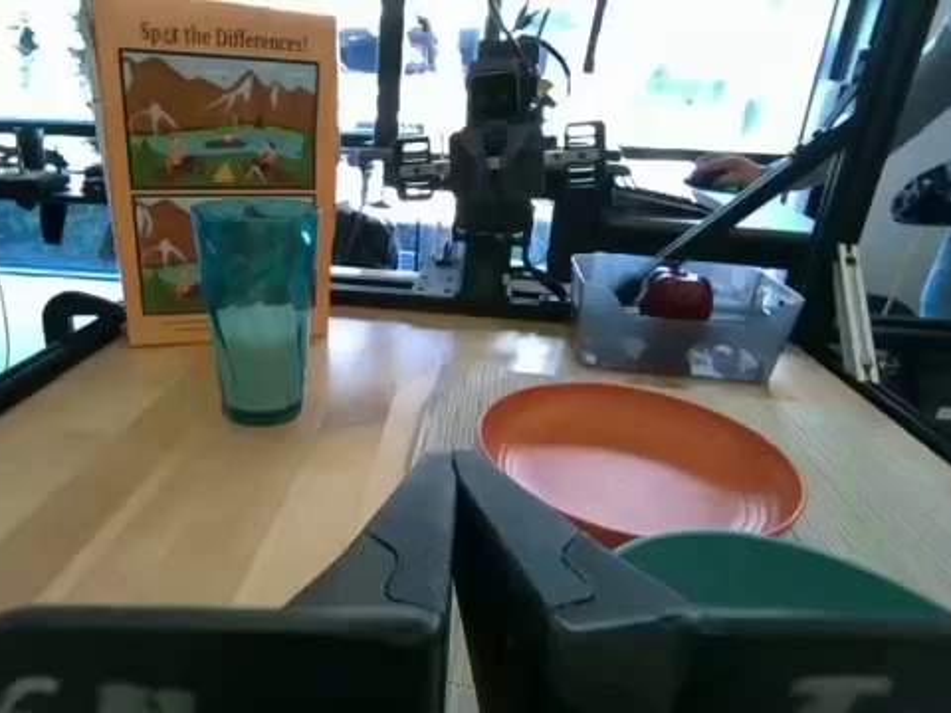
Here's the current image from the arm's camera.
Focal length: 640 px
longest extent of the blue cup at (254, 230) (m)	0.169
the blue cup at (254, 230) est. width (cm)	7.3
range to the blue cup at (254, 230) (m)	0.423
